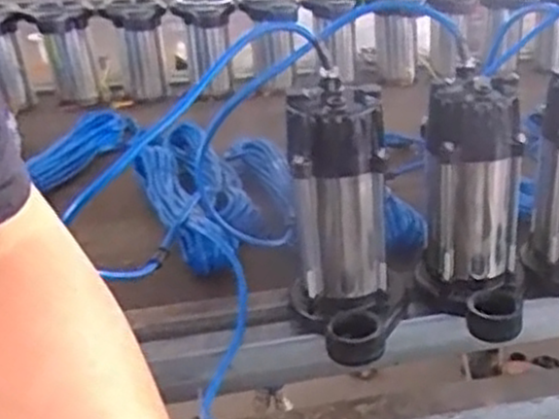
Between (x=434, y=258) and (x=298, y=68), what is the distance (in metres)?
0.839

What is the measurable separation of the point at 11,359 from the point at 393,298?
1.580 ft

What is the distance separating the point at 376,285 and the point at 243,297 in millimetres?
146

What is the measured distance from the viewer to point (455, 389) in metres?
0.666

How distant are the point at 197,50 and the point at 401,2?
41.6cm

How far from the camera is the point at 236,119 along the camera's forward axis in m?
1.601

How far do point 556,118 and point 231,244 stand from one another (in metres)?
0.380

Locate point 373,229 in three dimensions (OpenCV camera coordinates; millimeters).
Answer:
(97, 21, 762)

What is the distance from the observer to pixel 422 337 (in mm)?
786

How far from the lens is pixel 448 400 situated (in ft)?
2.133

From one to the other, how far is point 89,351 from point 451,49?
1.299 meters

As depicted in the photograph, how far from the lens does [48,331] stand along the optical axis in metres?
0.354

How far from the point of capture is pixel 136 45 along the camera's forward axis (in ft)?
5.210

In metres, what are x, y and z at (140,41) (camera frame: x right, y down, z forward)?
(-0.255, -0.321, 1.593)

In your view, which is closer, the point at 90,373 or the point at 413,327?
the point at 90,373

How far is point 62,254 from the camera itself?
37.3 centimetres

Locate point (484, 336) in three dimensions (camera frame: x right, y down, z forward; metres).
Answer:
(0.202, 0.125, 0.719)

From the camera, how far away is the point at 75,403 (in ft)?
1.148

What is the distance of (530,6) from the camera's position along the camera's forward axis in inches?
57.49
